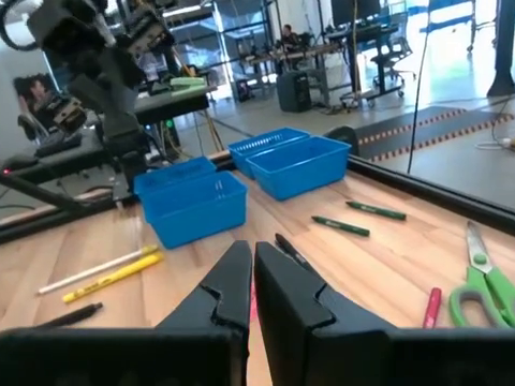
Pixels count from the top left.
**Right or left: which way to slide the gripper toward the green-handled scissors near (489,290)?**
It's right for the green-handled scissors near (489,290).

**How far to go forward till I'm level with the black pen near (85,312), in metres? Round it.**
I'd say 0.23 metres.

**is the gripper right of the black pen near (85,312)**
yep

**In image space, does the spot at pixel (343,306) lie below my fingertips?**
Yep.

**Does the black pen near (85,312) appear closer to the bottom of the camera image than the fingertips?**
Yep.

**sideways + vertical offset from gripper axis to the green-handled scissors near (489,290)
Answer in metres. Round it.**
It's 0.22 metres to the right and 0.13 metres down.

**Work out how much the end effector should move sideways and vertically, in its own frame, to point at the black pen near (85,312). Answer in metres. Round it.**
The alignment correction needed for the black pen near (85,312) in the gripper's own frame is 0.17 metres to the left and 0.21 metres down.

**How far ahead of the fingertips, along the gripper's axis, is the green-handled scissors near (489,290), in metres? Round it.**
Looks like 0.16 metres.

